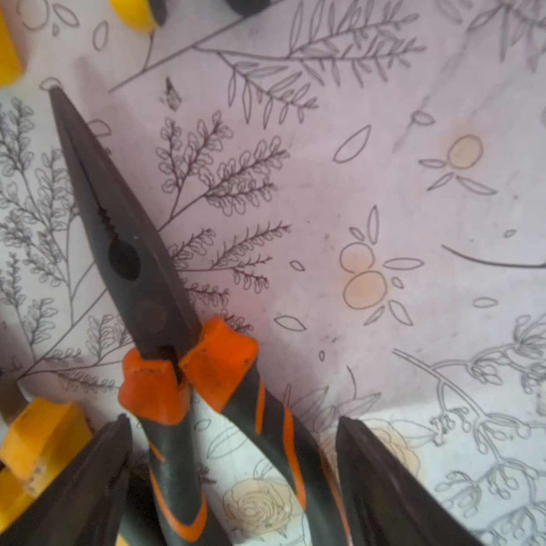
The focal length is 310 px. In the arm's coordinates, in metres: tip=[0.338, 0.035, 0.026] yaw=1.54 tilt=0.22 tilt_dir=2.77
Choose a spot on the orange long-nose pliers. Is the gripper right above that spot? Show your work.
Orange long-nose pliers: pixel (130, 265)
Going straight down, the gripper lands at: (228, 412)
Offset right in the picture ≈ -0.027 m
Offset up in the picture ≈ 0.053 m
Picture right, in the arm's axes = (cos(yaw), sin(yaw)) = (cos(1.54), sin(1.54)) = (0.031, 1.000)
Picture up, in the arm's axes = (-sin(yaw), cos(yaw)) = (-1.000, 0.031)
Move = offset right × picture right + offset up × picture up = -0.027 × (0.031, 1.000) + 0.053 × (-1.000, 0.031) = (-0.054, -0.025) m
Target = tip + move = (0.338, 0.035) + (-0.054, -0.025) = (0.284, 0.010) m
Distance to move = √((-0.054)² + (-0.025)²) = 0.060 m
Lined up (within 0.02 m)? 0.060 ≥ 0.02, so no
